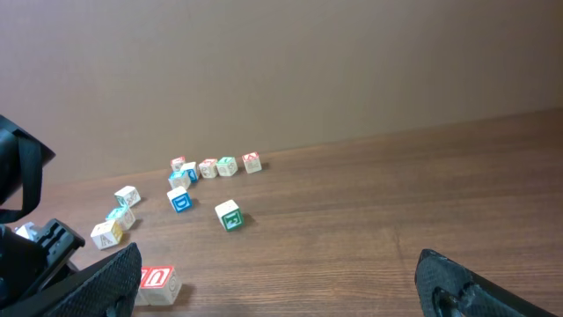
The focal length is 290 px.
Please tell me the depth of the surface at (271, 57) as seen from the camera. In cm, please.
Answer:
55.8 centimetres
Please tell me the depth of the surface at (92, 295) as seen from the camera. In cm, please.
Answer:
7.1 centimetres
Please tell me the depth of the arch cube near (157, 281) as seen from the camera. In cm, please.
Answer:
32.0 centimetres
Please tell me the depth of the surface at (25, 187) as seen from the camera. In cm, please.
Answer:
22.3 centimetres
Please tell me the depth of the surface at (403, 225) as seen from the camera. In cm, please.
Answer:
35.6 centimetres
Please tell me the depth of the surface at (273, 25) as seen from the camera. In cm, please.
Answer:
53.0 centimetres
